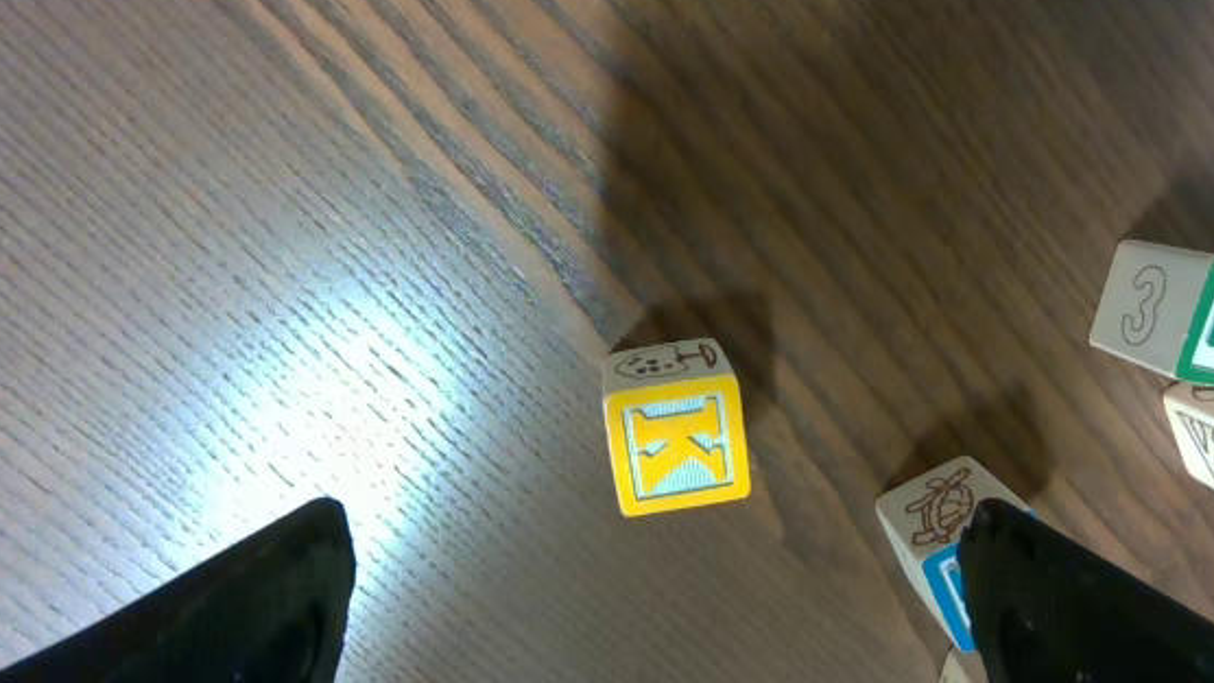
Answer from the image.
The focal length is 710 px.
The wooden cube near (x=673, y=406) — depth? 15.4cm
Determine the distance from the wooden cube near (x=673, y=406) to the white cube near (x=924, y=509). 7.9cm
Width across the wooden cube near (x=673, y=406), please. 2.9cm
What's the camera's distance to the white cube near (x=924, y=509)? 18.3cm
